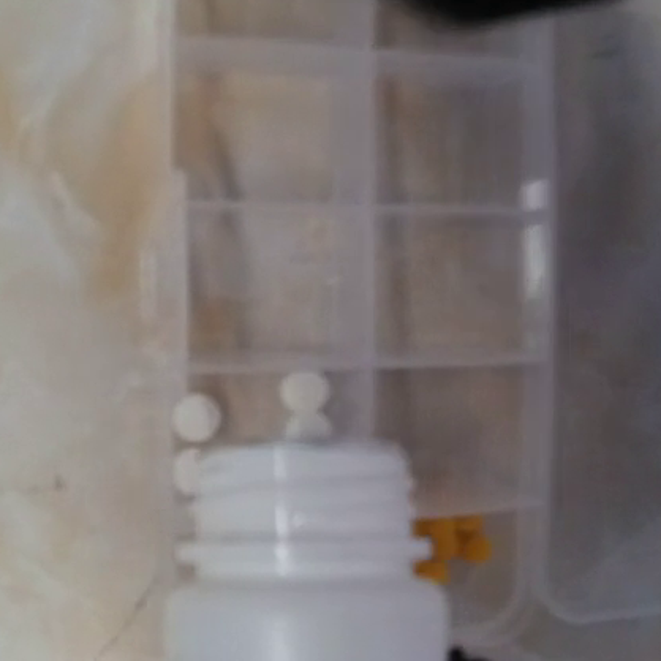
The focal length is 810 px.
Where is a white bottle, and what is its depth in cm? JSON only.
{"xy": [304, 551], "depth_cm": 7.9}
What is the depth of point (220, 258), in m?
0.139
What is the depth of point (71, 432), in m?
0.134
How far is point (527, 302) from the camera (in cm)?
15.3
